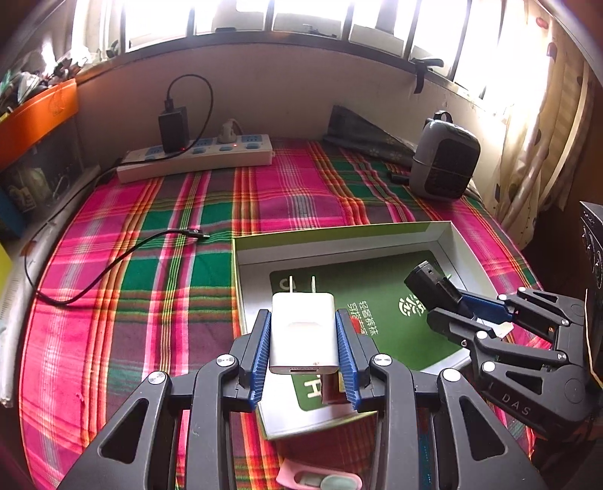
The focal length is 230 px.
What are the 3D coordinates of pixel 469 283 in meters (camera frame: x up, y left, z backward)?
(-0.031, -0.192, -0.214)

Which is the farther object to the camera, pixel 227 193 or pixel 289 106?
pixel 289 106

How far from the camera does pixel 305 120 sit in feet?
1.292

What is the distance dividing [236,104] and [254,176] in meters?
0.171

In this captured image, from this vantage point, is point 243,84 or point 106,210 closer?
point 106,210

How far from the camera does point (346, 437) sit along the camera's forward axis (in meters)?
0.121

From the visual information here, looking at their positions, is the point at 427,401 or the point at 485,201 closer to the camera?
the point at 427,401

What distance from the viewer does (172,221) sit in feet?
0.770

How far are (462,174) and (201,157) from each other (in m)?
0.408

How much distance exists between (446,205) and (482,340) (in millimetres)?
314

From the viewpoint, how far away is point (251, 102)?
347 mm

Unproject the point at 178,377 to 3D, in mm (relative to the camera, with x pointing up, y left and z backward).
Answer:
(-45, 46, -70)

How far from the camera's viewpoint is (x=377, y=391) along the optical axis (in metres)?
0.066

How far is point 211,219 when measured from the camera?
24.0 cm

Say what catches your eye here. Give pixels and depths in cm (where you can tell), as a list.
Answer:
- white power strip (196,156): 29.5 cm
- white plug charger (303,332): 10.4 cm
- loose black cable (113,264)
- open green-lined box (338,236): 20.6 cm
- grey heater (443,158): 27.7 cm

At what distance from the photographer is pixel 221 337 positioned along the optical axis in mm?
160

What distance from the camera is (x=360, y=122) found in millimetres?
381

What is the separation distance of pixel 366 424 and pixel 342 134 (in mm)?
461
